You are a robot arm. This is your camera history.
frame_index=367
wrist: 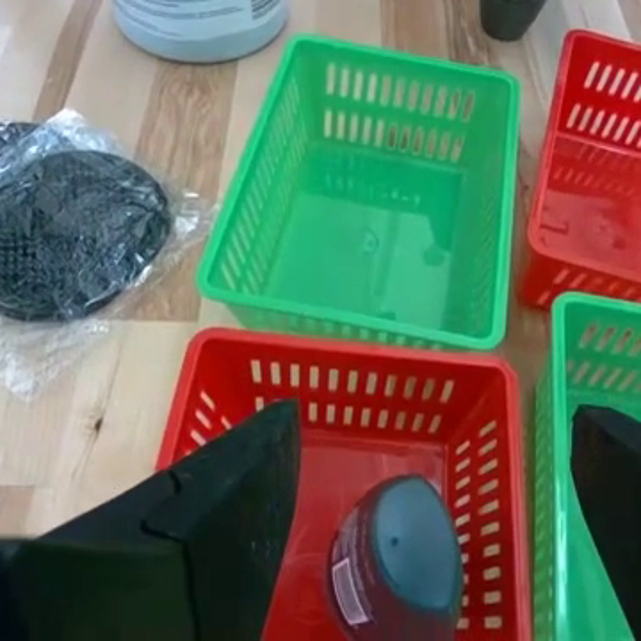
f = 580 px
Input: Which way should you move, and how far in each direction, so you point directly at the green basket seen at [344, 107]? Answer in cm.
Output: Left: 3.0 centimeters / up: 5.5 centimeters
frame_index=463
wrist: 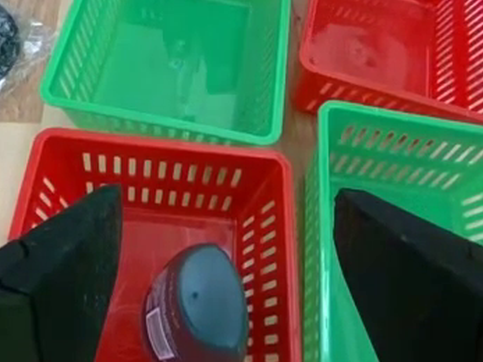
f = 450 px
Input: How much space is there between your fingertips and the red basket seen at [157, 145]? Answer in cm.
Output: Approx. 9.4 centimeters
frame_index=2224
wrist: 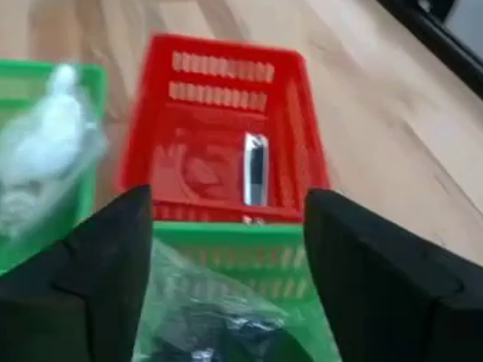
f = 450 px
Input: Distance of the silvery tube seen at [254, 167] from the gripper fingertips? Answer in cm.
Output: Approx. 20.7 centimeters
